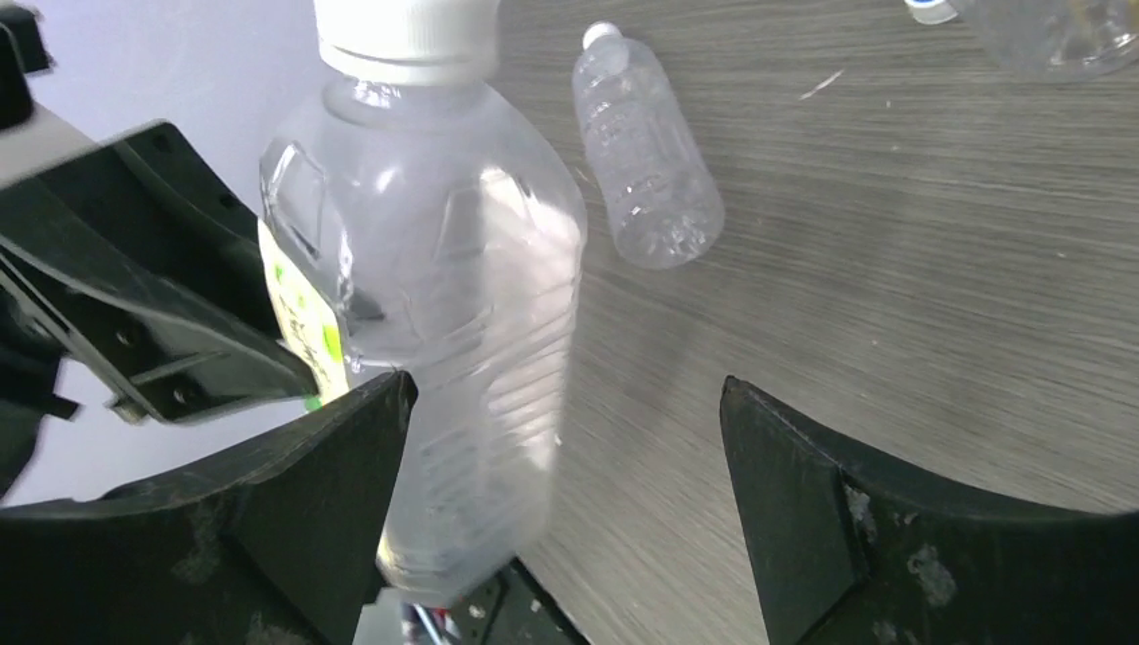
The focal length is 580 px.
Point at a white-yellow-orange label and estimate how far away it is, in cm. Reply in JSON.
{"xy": [310, 329], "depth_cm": 16.4}
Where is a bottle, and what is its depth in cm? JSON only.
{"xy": [642, 153], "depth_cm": 32.5}
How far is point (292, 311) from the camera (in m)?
0.169
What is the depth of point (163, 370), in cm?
21.7
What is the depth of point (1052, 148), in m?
0.235
